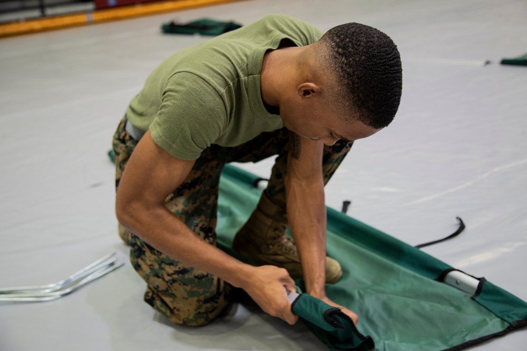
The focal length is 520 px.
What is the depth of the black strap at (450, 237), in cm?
162.4
